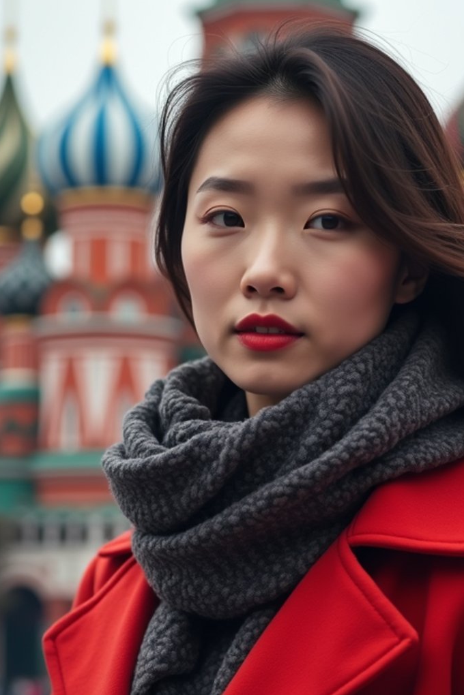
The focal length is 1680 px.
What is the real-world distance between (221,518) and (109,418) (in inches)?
1073

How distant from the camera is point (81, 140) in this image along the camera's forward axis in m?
30.2

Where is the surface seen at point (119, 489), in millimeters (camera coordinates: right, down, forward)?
(-140, 177, 2104)

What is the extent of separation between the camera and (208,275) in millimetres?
2093

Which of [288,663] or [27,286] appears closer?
[288,663]

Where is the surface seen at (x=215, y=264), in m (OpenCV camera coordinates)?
(-0.02, -0.10, 2.09)

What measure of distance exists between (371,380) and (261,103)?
1.27 ft

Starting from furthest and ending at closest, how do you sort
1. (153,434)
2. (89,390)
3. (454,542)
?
1. (89,390)
2. (153,434)
3. (454,542)

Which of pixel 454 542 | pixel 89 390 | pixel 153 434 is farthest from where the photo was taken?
pixel 89 390

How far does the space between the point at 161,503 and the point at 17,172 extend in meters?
33.5

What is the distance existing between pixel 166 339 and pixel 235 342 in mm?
27312

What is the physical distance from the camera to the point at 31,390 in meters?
31.1

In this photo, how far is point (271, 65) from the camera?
2129 mm

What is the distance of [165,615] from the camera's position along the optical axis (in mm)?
2088

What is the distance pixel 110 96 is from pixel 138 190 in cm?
209

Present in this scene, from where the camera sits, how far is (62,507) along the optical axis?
29.1 m

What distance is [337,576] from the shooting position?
1.90m

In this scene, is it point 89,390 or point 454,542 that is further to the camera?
point 89,390

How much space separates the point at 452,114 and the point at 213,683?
2.97 feet

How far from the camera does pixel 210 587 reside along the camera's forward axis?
78.0 inches

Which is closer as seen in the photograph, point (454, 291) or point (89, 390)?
point (454, 291)

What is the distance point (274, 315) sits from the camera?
6.64 ft

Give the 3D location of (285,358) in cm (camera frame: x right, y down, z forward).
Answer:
(6, 1, 204)
